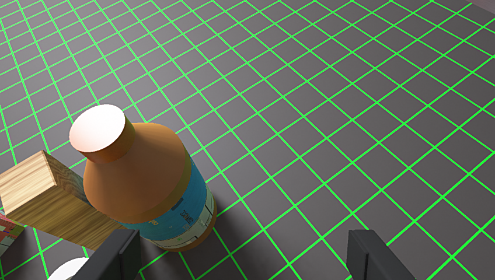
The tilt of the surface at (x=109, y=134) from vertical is 90 deg.
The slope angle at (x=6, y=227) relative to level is 90 deg.
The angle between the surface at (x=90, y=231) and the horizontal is 90 deg.
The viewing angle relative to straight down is 32 deg.
